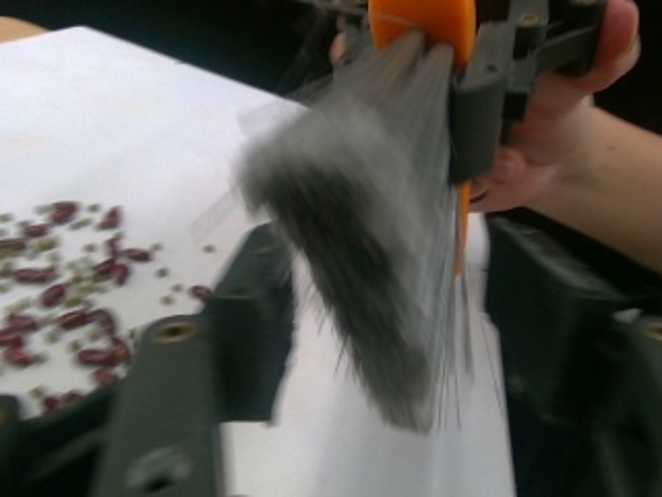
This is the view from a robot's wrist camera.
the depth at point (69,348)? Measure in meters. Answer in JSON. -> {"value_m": 0.211}
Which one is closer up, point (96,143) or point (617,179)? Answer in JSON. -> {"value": "point (617,179)"}
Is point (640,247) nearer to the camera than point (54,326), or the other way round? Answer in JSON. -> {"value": "point (54,326)"}
